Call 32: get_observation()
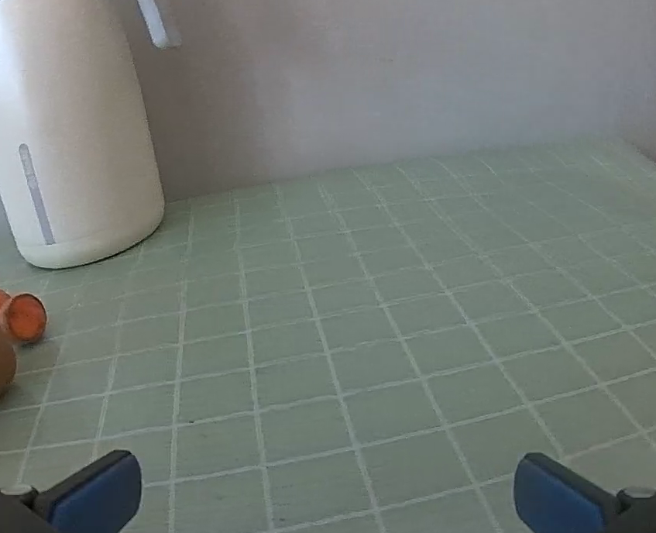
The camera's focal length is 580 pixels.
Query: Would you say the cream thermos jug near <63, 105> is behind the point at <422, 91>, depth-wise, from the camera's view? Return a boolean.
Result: false
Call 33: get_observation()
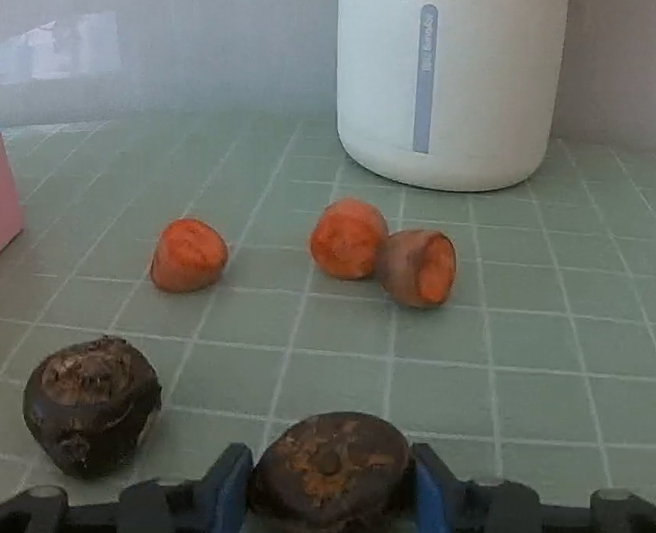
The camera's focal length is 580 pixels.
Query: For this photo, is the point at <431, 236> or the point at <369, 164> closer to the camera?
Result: the point at <431, 236>
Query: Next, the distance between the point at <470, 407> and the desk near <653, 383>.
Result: 7.5 centimeters
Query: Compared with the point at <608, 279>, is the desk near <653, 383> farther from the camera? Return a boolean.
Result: false
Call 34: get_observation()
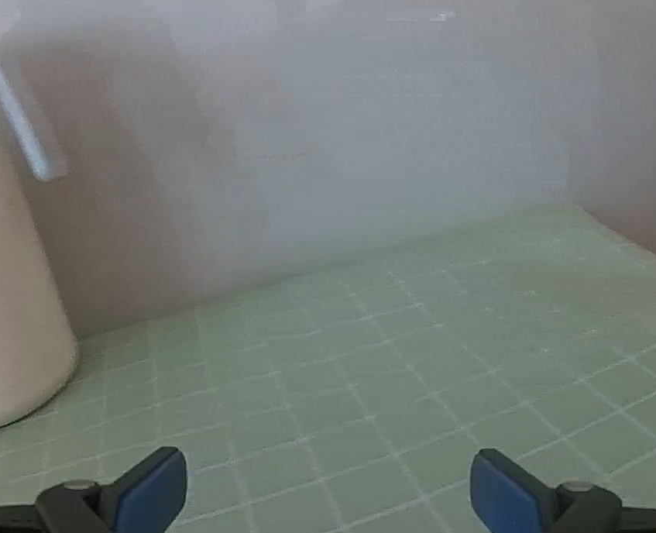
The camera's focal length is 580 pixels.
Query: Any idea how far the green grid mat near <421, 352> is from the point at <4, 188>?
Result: 28.0 centimeters
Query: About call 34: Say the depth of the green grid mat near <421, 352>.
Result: 33.7 centimeters
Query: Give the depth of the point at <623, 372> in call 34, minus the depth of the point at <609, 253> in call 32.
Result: -5.2 centimeters
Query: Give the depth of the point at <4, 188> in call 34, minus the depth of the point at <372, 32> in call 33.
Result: 4.8 centimeters
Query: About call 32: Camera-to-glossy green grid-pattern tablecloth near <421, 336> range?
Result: 27.6 centimeters
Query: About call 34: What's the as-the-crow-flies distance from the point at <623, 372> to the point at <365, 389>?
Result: 14.3 centimeters
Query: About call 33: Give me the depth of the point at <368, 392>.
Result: 18.8 centimeters
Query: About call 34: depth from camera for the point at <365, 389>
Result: 31.2 centimeters
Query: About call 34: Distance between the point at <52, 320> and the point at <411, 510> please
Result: 26.8 centimeters
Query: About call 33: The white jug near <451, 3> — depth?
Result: 25.0 centimeters
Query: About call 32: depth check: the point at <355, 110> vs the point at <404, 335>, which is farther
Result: the point at <355, 110>
